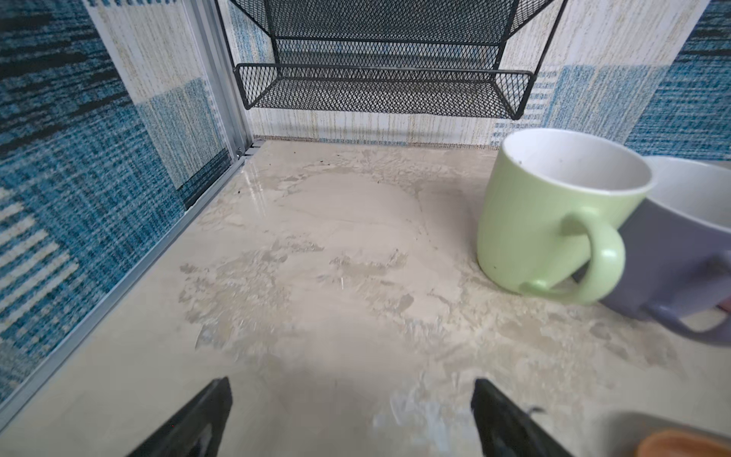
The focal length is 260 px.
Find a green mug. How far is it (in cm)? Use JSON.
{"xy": [572, 210], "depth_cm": 14.5}
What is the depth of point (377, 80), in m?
0.383
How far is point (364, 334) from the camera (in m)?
0.191
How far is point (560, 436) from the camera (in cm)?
14.3
